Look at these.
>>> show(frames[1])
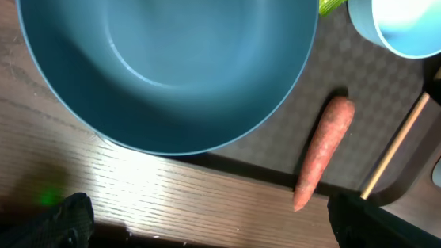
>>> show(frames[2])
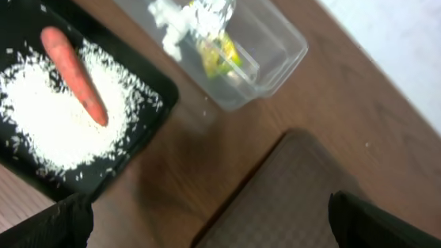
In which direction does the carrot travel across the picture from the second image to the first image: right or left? right
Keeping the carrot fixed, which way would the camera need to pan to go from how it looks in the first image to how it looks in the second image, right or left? right
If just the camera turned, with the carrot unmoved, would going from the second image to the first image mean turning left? yes
